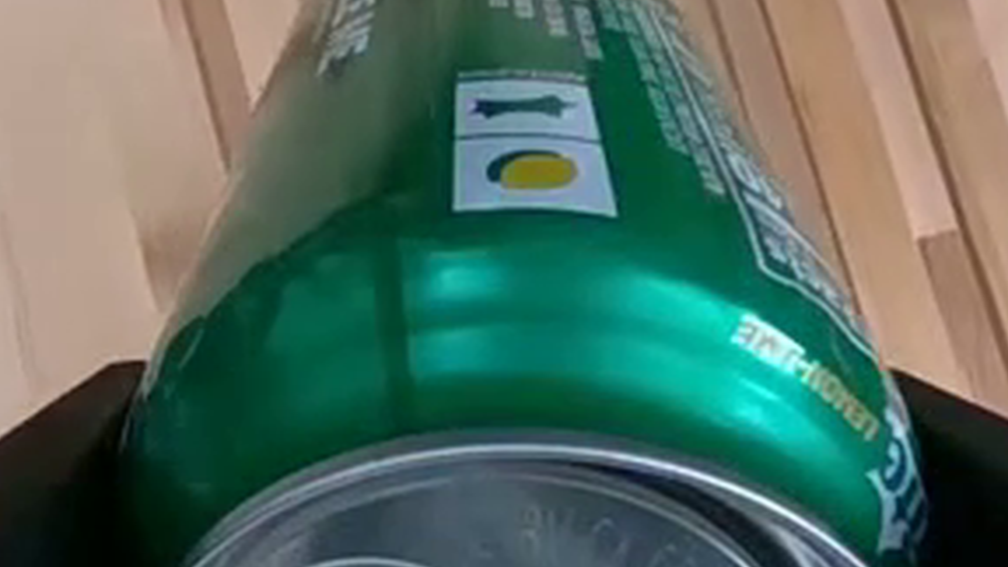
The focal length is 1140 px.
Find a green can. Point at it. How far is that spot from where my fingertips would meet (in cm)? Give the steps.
Where the fingertips would meet: pixel (533, 409), depth ≈ 10.9 cm
Green can: pixel (505, 218), depth ≈ 8.0 cm
Ahead = object depth - fingertip depth = 8.0 - 10.9 = -2.9 cm
Right of the fingertips ≈ -0.5 cm
Down from the fingertips ≈ -1.8 cm
Distance = sqrt(ahead^2 + right^2 + down^2) = sqrt((-2.9)^2 + (-0.5)^2 + (-1.8)^2) = 3.4 cm
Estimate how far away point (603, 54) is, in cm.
10.8
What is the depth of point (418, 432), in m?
0.074
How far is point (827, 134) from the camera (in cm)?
23.5
